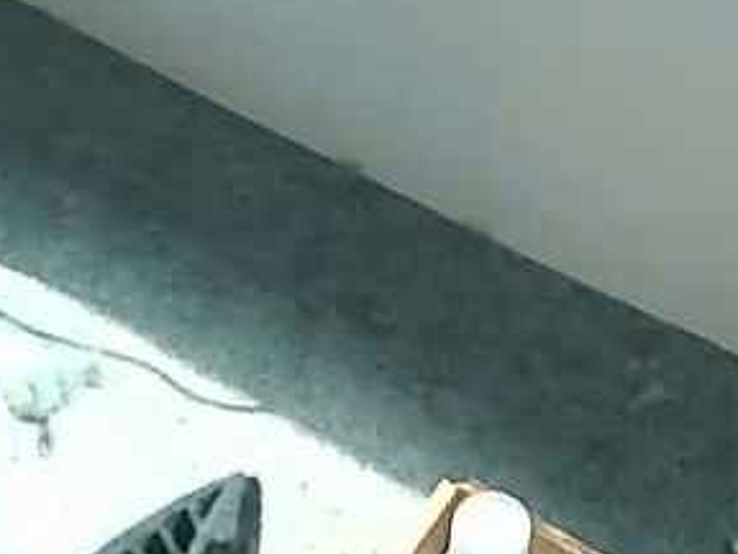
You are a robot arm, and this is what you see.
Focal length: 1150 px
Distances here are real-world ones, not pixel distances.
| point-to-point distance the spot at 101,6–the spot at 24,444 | 0.220 m |
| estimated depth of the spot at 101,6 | 0.529 m |
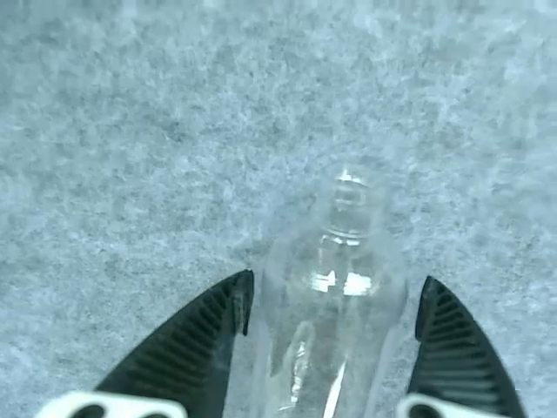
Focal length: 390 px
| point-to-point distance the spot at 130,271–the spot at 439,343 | 0.102 m |
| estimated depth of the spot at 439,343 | 0.092 m |
